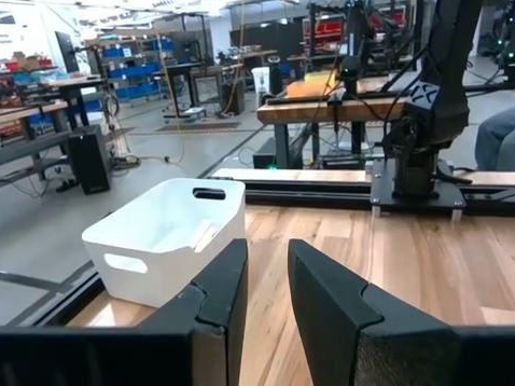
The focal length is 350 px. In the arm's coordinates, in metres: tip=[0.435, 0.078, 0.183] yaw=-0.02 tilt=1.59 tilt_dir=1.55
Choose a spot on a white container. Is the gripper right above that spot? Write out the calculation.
White container: pixel (166, 251)
Spot straight below the gripper: below the image
Error right in the image ≈ -0.093 m
Error up in the image ≈ 0.212 m
Image right, in the arm's axes = (cos(yaw), sin(yaw)) = (cos(-0.02), sin(-0.02)) = (1.000, -0.020)
Image up, in the arm's axes = (-sin(yaw), cos(yaw)) = (0.020, 1.000)
Move = error right × image right + error up × image up = -0.093 × (1.000, -0.020) + 0.212 × (0.020, 1.000) = (-0.089, 0.214) m
Target = tip + move = (0.435, 0.078) + (-0.089, 0.214) = (0.346, 0.292) m
Length of the move = √((-0.089)² + 0.214²) = 0.232 m
Lined up (within 0.02 m)? 0.232 ≥ 0.02, so no
